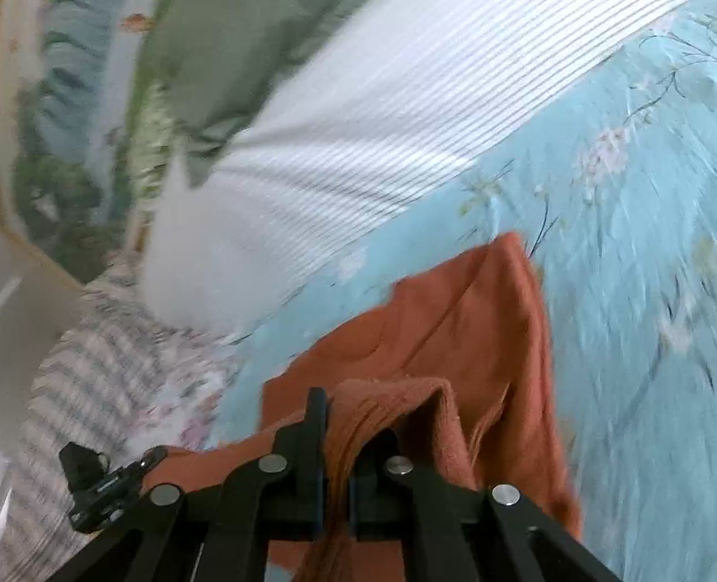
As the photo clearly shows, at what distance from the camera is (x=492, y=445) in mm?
178

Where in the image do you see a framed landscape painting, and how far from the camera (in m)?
[64, 105], 0.655 m

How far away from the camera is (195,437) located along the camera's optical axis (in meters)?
0.754

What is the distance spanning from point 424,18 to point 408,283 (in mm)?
344

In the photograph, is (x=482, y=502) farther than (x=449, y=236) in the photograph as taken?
No

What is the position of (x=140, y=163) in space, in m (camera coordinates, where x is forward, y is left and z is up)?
(0.644, 0.491, 0.301)

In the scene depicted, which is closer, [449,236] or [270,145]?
[449,236]

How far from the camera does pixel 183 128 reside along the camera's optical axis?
0.472 metres

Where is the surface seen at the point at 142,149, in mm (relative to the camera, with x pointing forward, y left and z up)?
(628, 478, 328)

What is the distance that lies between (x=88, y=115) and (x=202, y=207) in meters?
0.623

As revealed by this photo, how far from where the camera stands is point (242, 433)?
594 mm

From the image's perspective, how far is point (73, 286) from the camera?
1364mm

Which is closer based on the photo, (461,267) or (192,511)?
(192,511)

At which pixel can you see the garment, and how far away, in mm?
(482,330), 259 mm

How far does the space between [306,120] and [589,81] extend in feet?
1.258

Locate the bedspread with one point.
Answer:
[674,217]

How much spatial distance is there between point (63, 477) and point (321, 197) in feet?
2.853

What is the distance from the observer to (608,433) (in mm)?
139

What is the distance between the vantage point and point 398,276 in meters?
0.446

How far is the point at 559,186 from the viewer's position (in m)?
0.262
